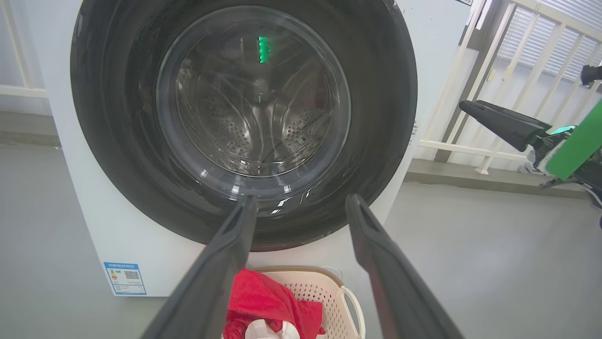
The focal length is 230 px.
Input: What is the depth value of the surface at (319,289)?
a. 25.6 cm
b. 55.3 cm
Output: b
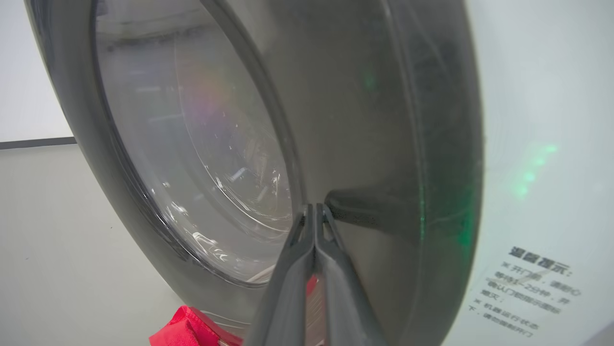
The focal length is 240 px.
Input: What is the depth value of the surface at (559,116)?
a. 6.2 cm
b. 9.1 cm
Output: b
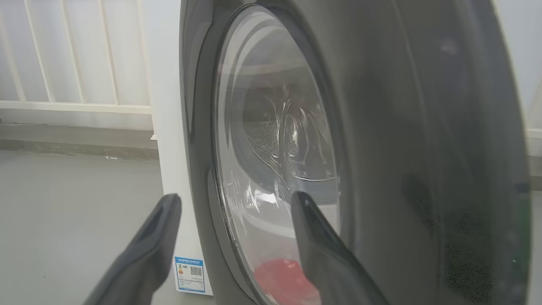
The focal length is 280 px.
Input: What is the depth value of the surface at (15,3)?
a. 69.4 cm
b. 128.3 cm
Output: b
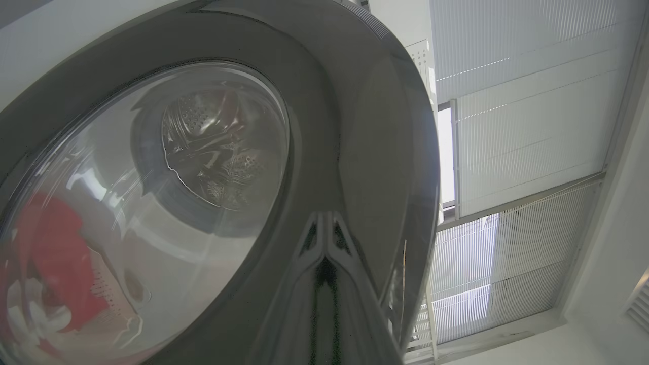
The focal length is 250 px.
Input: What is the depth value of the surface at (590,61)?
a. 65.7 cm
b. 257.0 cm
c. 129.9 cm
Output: c
